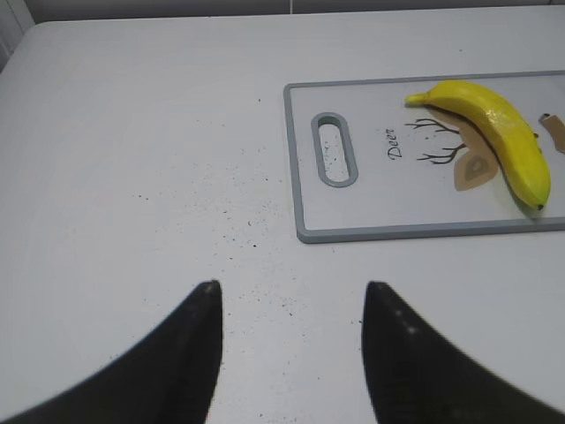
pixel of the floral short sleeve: Not in frame.
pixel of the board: <305, 177>
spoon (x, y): No spoon visible.
